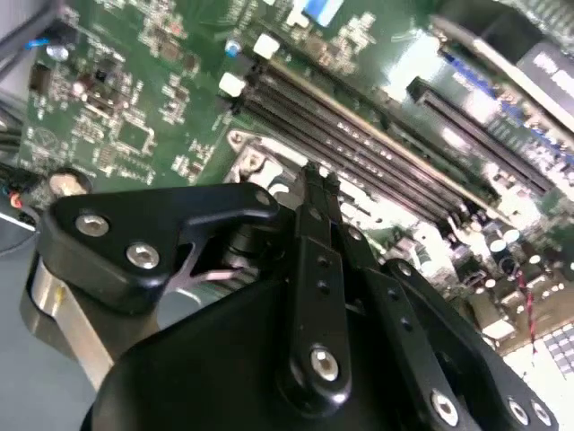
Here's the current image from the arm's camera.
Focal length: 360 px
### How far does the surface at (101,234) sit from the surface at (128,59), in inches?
Roughly 4.7 in.

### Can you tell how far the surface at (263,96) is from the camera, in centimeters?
16.2 cm, roughly.

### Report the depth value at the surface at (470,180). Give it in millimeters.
172 mm, roughly.

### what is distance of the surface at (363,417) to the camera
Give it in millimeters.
That's 64 mm.

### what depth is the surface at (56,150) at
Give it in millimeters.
Roughly 190 mm.

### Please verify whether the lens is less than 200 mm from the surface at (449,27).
Yes

